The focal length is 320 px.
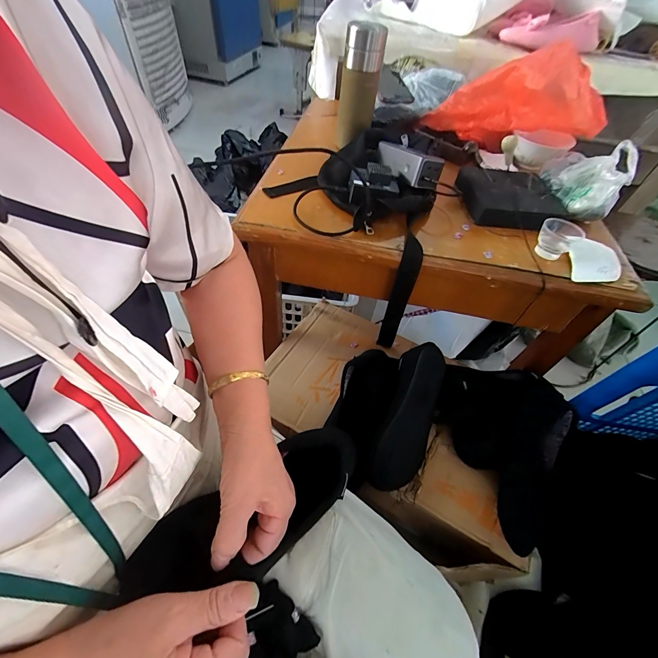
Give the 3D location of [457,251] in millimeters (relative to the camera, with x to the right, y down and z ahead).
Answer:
(194, -117, 488)

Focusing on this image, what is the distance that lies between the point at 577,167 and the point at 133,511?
0.720 metres

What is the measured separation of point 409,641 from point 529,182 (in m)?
0.673

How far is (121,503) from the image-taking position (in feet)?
0.775

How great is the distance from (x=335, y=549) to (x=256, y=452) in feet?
0.526

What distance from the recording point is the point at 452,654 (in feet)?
1.010

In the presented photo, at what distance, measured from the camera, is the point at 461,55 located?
2.528ft

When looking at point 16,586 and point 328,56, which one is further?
point 328,56

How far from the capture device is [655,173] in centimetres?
93.5

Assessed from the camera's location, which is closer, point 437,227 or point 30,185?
point 30,185

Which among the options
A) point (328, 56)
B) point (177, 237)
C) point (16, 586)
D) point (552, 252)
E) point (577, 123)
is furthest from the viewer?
point (328, 56)

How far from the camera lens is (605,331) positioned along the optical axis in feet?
3.608

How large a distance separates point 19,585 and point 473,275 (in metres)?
0.532

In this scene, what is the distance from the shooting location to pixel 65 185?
0.156 m

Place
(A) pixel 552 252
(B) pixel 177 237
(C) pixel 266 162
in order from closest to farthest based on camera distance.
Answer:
(B) pixel 177 237 → (A) pixel 552 252 → (C) pixel 266 162

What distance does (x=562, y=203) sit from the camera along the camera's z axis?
0.556 metres

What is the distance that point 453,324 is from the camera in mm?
983

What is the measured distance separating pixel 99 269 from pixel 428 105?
0.785m

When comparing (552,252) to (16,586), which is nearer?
(16,586)

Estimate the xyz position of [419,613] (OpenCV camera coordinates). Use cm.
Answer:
(9.0, 28.5, 32.3)

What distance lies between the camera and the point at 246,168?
1.544 meters

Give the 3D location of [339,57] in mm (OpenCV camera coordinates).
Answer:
(25, -644, 764)

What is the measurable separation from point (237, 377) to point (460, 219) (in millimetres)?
443
